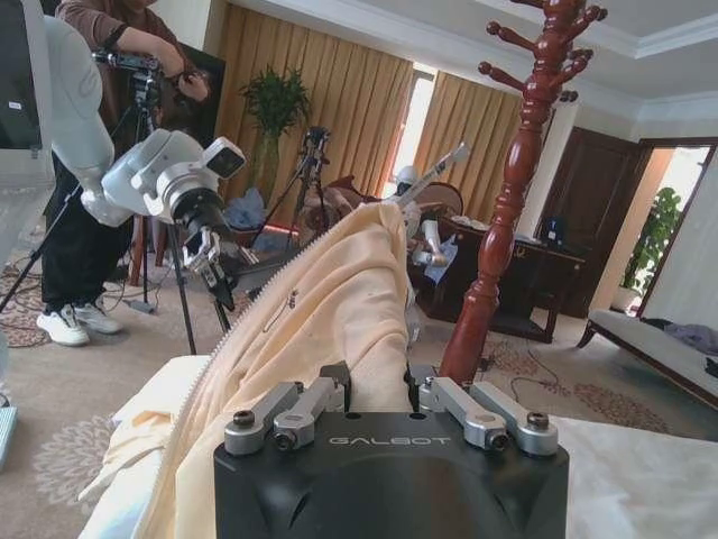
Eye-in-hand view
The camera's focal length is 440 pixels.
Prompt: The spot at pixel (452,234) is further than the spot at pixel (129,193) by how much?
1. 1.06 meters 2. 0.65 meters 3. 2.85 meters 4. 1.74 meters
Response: 3. 2.85 meters

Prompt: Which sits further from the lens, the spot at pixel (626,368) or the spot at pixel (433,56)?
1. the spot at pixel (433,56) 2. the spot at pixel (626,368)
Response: 1. the spot at pixel (433,56)

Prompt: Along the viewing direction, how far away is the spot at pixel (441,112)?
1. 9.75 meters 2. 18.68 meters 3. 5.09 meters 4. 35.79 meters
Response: 3. 5.09 meters

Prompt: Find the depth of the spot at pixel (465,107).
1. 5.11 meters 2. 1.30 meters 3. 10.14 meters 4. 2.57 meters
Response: 1. 5.11 meters

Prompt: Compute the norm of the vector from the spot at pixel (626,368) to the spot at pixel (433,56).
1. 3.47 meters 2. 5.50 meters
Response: 1. 3.47 meters

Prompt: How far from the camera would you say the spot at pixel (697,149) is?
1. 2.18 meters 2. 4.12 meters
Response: 2. 4.12 meters

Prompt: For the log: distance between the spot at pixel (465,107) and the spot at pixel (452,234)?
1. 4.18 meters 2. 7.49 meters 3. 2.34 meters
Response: 3. 2.34 meters

